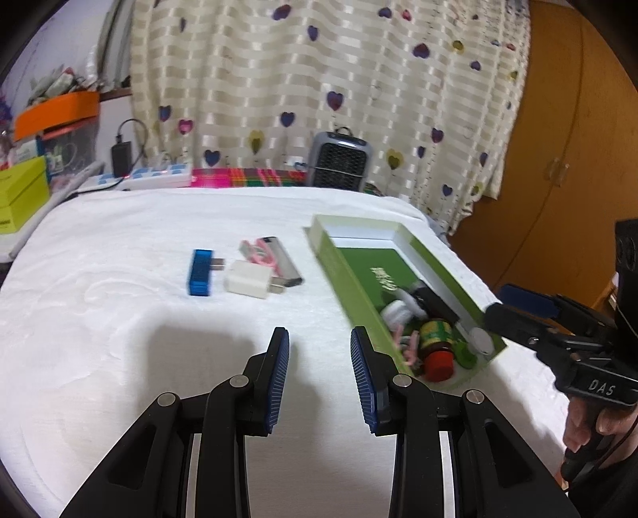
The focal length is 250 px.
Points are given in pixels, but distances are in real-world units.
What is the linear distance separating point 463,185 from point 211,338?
99.9 centimetres

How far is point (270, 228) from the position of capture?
0.32 meters

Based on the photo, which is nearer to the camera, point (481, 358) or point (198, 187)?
point (481, 358)

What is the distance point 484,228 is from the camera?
0.88m

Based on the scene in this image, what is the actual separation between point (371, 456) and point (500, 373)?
0.638 ft

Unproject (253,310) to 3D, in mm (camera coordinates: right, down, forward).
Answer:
(-58, 37, 215)

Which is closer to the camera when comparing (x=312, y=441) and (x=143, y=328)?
(x=312, y=441)

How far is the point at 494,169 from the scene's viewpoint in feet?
2.52

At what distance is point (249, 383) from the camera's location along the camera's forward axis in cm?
7.7

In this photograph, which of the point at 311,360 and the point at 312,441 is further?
the point at 311,360

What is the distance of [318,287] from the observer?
258 mm

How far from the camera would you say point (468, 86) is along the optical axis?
0.58 m

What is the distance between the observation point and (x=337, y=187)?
0.45m

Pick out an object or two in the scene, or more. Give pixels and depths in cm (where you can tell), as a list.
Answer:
- pink cord (259,250)
- silver lighter-like stick (283,262): 26.5 cm
- green box (351,295): 22.6 cm
- blue USB adapter (201,273): 21.2 cm
- white charger plug (249,279): 21.8 cm
- red-capped bottle (436,346): 18.9 cm

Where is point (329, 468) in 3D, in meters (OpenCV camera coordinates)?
(0.007, 0.133, 0.124)

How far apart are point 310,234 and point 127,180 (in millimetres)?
368

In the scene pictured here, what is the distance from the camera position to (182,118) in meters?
0.51

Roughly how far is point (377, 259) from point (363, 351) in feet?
0.78
